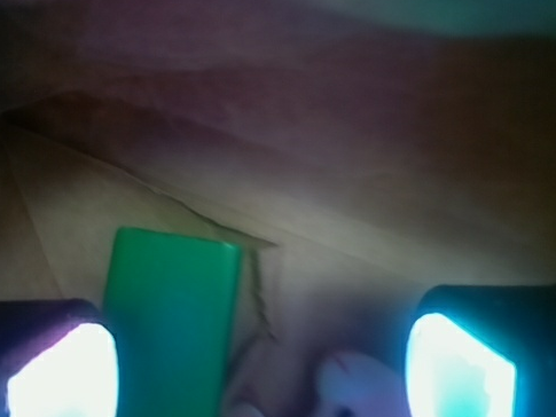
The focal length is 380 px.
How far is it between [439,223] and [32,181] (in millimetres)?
119

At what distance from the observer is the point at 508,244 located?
0.376 feet

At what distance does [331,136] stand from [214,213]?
40 millimetres

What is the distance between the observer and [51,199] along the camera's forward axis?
0.102 m

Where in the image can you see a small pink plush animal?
[349, 415]

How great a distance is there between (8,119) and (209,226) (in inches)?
2.64

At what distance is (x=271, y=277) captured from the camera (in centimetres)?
10.8

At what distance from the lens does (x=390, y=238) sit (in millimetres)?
113

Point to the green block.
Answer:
[173, 341]

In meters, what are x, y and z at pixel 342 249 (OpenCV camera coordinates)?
(0.019, 0.012, 0.112)

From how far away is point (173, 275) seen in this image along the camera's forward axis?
0.303ft

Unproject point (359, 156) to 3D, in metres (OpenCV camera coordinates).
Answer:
(0.023, -0.015, 0.110)

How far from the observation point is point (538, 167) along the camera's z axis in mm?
110

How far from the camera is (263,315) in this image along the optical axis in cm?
10.7

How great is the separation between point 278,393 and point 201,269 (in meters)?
0.044

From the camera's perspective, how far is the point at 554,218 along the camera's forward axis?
113 millimetres
